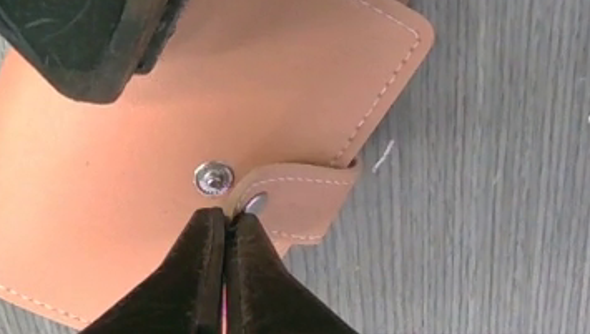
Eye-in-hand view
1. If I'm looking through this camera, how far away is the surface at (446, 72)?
About 0.171 meters from the camera.
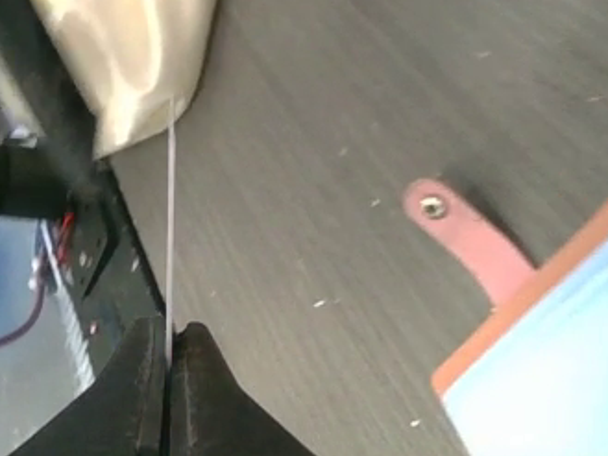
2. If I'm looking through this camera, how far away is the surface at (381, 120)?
About 0.361 meters from the camera.
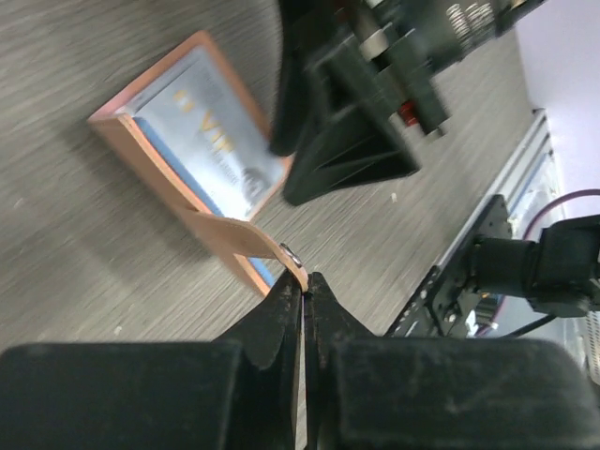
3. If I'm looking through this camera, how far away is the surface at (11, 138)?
About 0.179 meters from the camera.
